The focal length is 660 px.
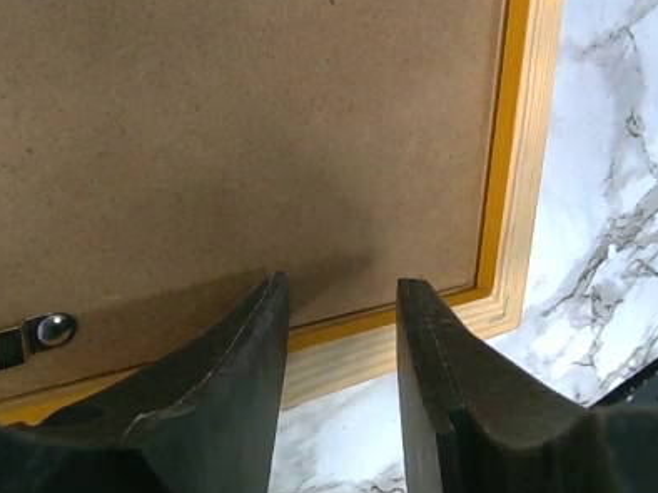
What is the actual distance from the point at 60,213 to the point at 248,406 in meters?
0.055

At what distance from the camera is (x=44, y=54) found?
11.2cm

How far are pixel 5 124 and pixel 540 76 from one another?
130 mm

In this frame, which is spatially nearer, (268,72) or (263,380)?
(263,380)

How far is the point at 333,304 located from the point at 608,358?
0.557 feet

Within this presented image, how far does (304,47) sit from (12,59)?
57 millimetres

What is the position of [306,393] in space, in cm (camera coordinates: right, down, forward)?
(-0.5, 3.7, 16.9)

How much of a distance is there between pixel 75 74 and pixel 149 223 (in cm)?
3.1

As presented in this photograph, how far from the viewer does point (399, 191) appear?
167 mm

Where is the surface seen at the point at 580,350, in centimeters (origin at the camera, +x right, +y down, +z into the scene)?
(10.3, 4.3, 26.4)

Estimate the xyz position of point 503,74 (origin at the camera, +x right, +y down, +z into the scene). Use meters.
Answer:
(0.048, -0.047, 0.173)

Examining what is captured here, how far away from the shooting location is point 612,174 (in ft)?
0.791

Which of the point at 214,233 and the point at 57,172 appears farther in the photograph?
the point at 214,233

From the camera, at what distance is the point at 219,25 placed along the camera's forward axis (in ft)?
0.417

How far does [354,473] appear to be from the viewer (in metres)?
0.207

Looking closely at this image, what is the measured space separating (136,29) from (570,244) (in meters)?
0.177

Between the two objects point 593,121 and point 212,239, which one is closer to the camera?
point 212,239

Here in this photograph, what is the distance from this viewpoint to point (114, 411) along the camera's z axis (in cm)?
7.9

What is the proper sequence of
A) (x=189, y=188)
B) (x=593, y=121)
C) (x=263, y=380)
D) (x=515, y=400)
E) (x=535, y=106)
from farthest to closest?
(x=593, y=121), (x=535, y=106), (x=189, y=188), (x=263, y=380), (x=515, y=400)

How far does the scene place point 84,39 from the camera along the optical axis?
0.114 meters

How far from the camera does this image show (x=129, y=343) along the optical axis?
0.138 m

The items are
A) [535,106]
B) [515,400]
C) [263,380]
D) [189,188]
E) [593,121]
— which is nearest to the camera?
[515,400]

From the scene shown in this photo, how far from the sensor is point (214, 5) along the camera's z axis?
0.411 feet
